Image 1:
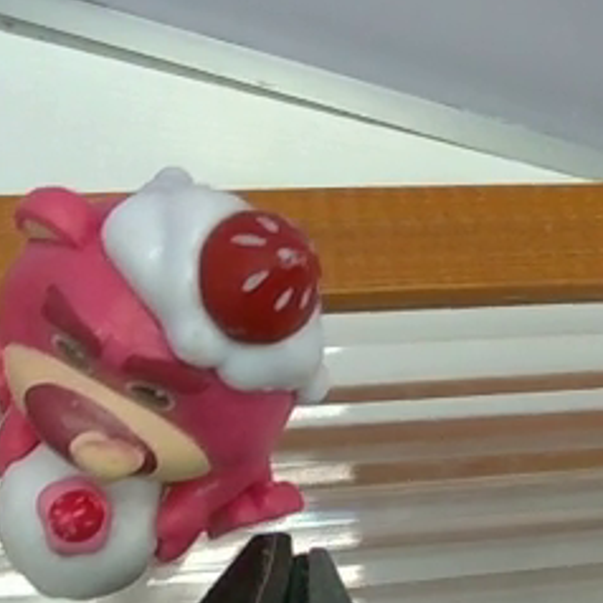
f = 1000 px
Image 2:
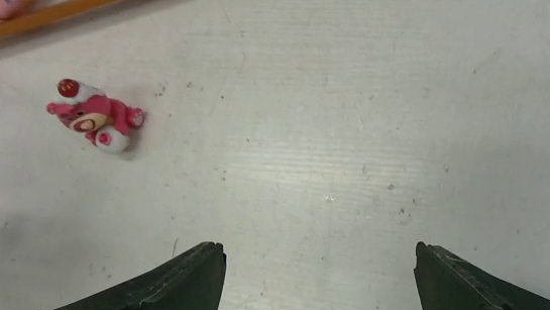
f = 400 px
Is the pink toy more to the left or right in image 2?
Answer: left
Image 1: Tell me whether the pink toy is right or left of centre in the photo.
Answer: left
